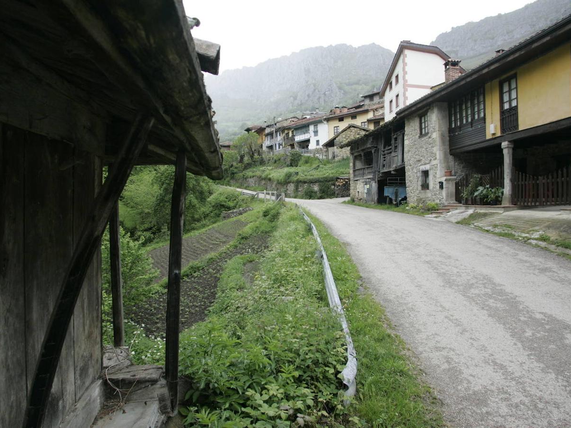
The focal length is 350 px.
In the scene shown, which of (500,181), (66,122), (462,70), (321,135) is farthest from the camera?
(321,135)

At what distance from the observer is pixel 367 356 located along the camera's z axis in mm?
3981

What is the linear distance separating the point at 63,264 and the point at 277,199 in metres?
24.8

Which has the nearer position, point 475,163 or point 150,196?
point 475,163

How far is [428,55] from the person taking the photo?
27.1m

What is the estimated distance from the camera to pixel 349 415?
9.98ft

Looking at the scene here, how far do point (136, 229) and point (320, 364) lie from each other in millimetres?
23624

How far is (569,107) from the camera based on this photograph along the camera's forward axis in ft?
36.0

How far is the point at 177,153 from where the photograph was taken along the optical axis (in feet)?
8.85

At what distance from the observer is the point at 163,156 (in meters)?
3.24

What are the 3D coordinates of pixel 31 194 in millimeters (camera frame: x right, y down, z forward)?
(-1395, -108, 1851)

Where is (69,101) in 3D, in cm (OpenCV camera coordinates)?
(-128, -67, 200)

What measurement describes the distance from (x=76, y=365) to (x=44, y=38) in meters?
2.18

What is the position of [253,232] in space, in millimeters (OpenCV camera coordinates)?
(-1738, 993, 18780)

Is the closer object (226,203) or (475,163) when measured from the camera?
(475,163)

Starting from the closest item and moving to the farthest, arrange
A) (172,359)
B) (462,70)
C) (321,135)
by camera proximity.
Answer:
(172,359), (462,70), (321,135)

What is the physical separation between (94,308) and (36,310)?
851 millimetres

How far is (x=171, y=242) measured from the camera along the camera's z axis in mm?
2738

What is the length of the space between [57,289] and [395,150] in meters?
22.0

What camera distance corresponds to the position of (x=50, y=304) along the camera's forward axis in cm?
209

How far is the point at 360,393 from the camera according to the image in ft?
11.0

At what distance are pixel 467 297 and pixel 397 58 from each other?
26.5 meters

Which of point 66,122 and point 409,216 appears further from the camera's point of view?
point 409,216
